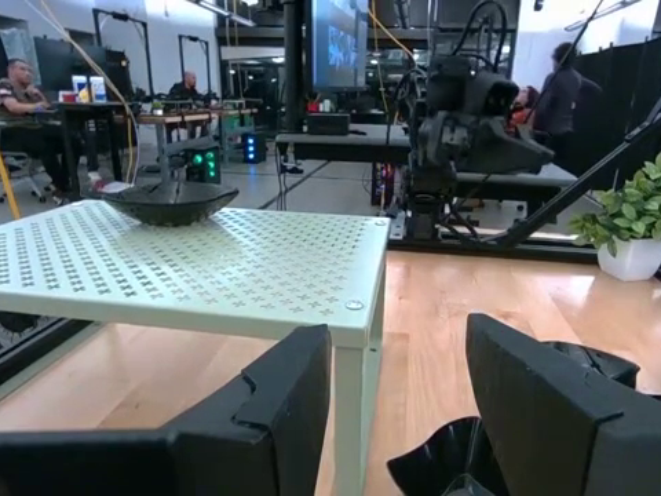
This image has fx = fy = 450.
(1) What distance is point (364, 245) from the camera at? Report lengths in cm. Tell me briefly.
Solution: Maybe 34.7 centimeters.
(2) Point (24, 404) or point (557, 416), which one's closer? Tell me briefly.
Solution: Point (557, 416) sits closer.
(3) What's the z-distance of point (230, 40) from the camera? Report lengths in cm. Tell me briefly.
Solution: 456.5 centimeters or so.
